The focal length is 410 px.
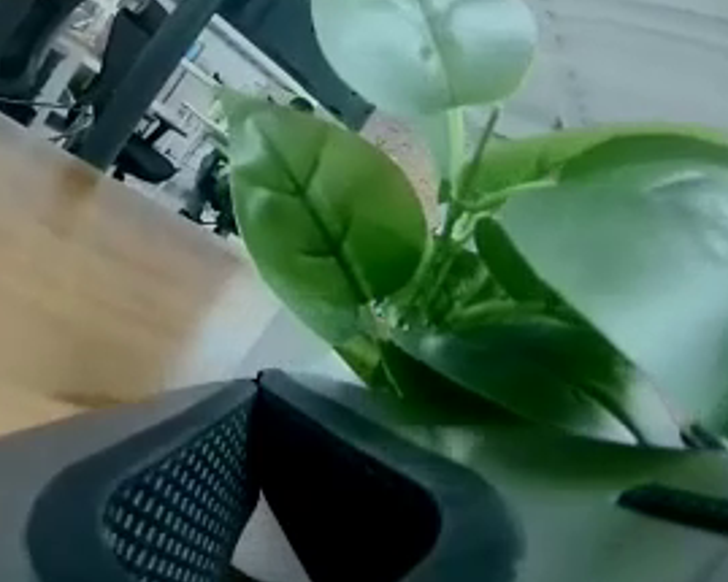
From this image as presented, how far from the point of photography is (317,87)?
668 mm

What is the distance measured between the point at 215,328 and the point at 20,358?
147mm

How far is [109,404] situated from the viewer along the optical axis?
0.143 m

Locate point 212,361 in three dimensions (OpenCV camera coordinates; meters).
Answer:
(-0.085, 0.043, 0.229)

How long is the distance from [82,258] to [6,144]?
0.142m

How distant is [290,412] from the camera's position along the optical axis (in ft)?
0.328

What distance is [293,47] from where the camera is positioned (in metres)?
0.599

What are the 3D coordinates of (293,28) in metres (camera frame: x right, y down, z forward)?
(-0.100, -0.435, 0.583)

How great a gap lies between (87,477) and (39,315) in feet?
0.414

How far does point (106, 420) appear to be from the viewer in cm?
7.6

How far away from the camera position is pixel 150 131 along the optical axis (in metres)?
1.850

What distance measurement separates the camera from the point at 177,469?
0.074 m

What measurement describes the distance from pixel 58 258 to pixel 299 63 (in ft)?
1.909

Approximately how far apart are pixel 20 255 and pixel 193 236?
23.3 cm

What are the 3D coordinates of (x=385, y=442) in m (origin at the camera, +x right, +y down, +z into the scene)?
(0.005, 0.032, 0.089)

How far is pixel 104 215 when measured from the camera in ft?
0.881

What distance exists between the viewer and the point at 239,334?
284 mm

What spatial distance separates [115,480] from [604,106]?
4.222 meters
